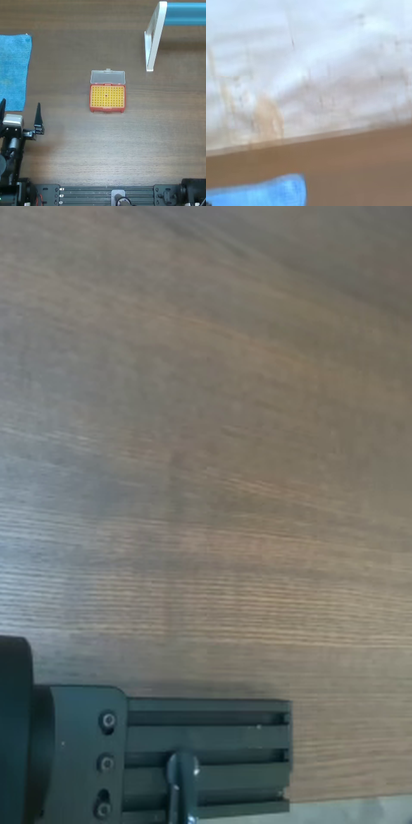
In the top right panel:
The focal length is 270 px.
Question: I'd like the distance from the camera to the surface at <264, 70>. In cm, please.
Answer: 60.0 centimetres

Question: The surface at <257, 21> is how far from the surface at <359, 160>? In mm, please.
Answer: 348 millimetres

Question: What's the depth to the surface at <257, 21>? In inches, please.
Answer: 22.5 inches

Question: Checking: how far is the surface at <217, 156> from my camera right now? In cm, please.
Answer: 61.2 centimetres

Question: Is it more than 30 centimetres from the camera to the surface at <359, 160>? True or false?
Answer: true

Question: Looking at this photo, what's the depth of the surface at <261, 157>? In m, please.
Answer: 0.572 metres

